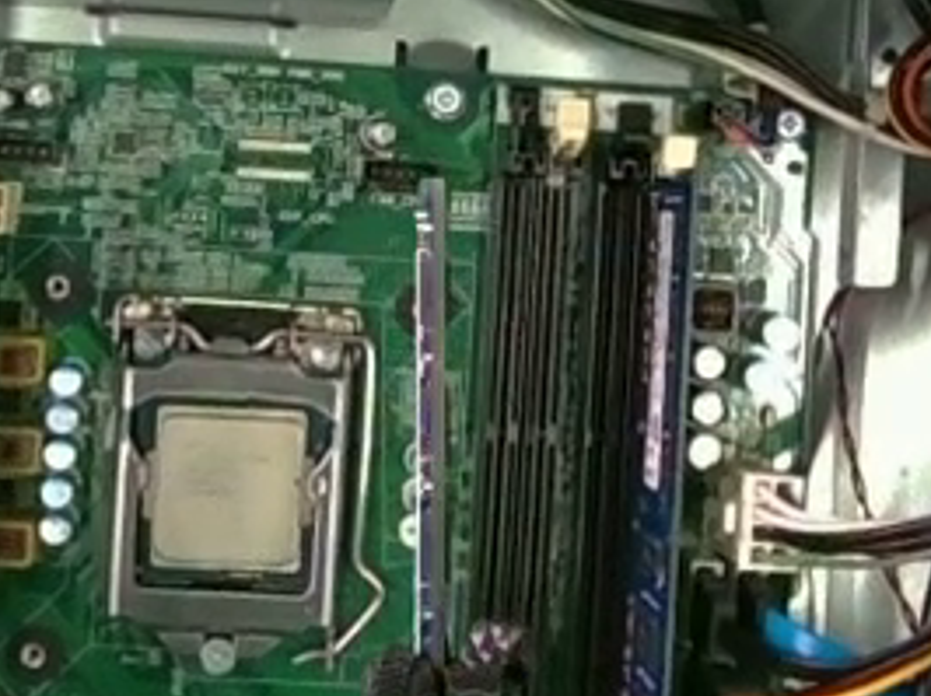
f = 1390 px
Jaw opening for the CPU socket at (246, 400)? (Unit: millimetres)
Best guess: 46 millimetres.
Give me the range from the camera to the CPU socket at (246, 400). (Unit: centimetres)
It's 28.1 centimetres away.
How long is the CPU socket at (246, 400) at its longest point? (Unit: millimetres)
I make the CPU socket at (246, 400) about 69 millimetres.
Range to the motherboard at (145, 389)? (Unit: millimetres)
Estimated at 280 millimetres.
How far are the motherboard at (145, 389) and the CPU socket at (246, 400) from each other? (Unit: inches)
Close to 0.8 inches.
